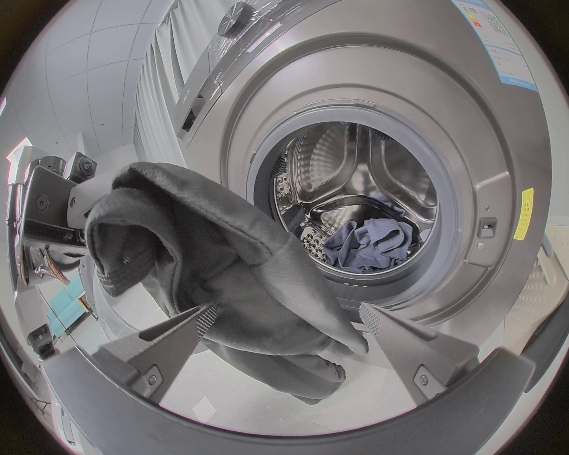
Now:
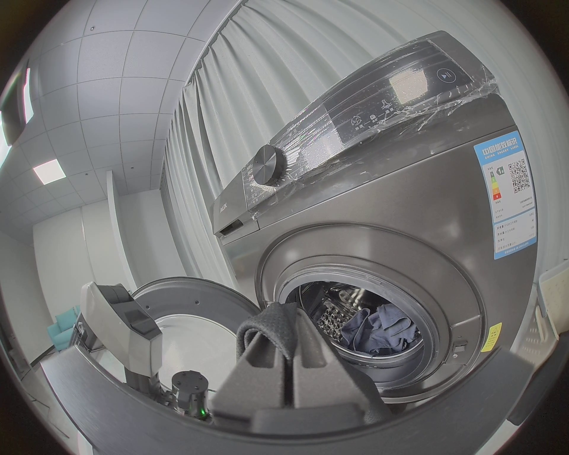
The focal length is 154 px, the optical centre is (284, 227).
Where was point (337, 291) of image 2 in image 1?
[319, 213]
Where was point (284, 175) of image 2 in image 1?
[250, 21]
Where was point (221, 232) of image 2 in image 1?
[184, 128]
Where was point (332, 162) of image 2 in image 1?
out of view
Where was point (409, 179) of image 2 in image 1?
out of view
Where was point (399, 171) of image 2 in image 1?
out of view
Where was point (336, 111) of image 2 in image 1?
out of view
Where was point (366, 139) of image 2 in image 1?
out of view
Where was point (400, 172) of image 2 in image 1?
out of view
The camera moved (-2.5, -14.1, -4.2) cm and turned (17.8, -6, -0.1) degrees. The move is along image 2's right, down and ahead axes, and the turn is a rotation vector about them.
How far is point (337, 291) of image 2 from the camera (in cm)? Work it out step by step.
In image 1: (319, 213)
Lens distortion: too large to triangulate
Depth ≈ 57.9 cm
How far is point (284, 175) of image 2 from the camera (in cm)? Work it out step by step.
In image 1: (250, 21)
Lens distortion: too large to triangulate
Depth ≈ 20.4 cm
